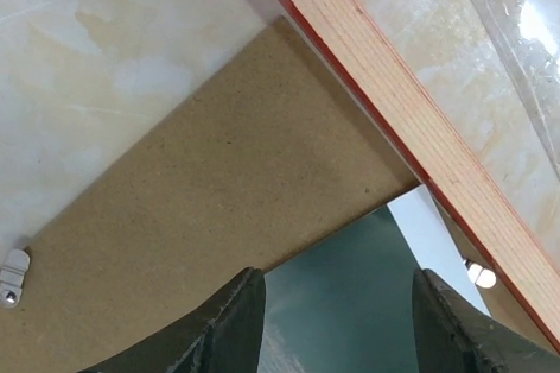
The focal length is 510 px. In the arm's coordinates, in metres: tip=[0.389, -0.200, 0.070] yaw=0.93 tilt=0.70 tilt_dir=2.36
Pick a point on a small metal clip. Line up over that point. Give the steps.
Small metal clip: at (16, 264)
Spot straight below the gripper: (321, 244)
Offset right in the picture ≈ -0.110 m
Offset up in the picture ≈ -0.003 m
Picture right, in the arm's axes = (cos(yaw), sin(yaw)) = (cos(0.93), sin(0.93)) = (0.598, 0.802)
Picture up, in the arm's axes = (-sin(yaw), cos(yaw)) = (-0.802, 0.598)
Move = offset right × picture right + offset up × picture up = -0.110 × (0.598, 0.802) + (-0.003) × (-0.802, 0.598) = (-0.063, -0.090) m
New position = tip + move = (0.389, -0.200) + (-0.063, -0.090) = (0.326, -0.290) m
Length of the move = √((-0.063)² + (-0.090)²) = 0.110 m
Already lined up (within 0.02 m)? 0.110 ≥ 0.02, so no
